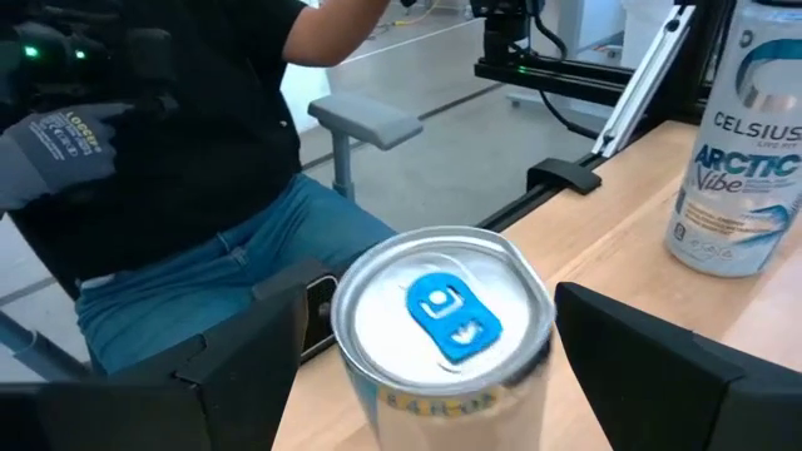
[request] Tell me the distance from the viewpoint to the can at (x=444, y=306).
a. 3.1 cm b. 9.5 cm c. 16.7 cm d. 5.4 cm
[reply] b.
